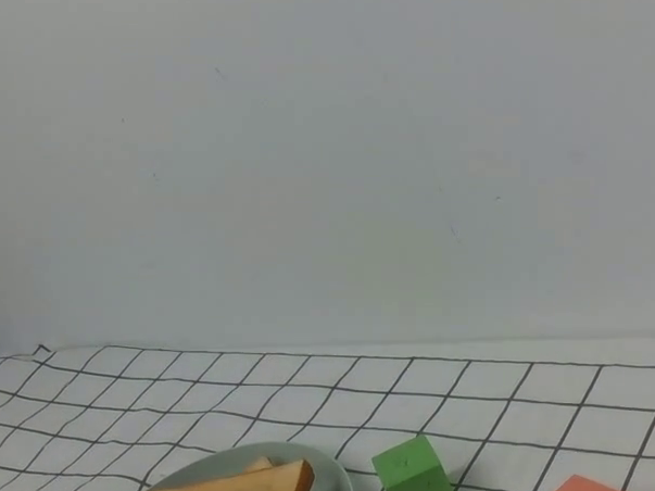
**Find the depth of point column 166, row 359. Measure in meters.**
Around 0.861 m.

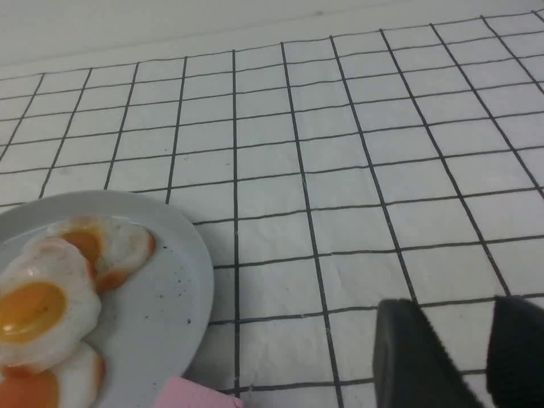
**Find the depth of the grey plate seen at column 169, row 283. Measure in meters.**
Around 0.300 m.

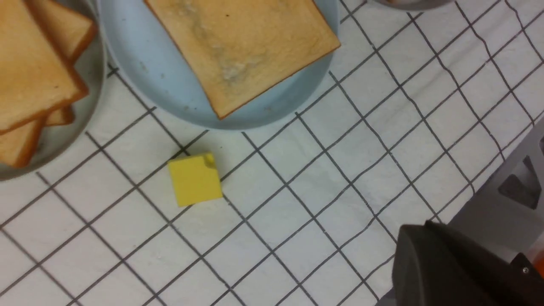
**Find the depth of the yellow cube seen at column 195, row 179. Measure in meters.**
Around 0.294 m.

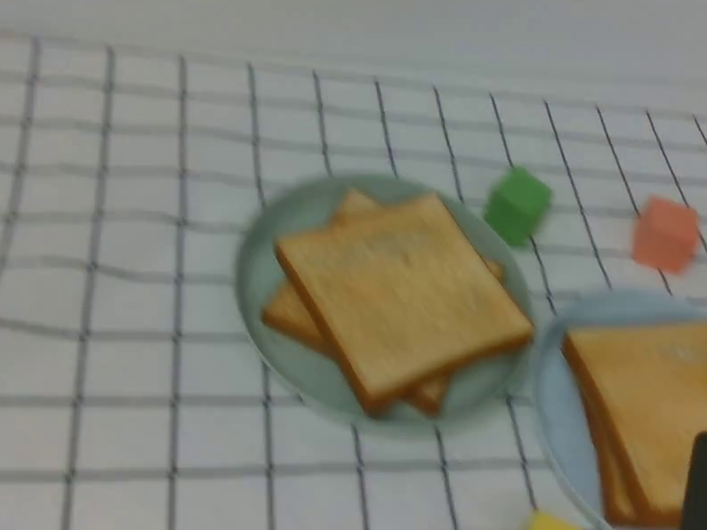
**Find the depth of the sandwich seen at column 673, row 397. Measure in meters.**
Around 0.459 m.

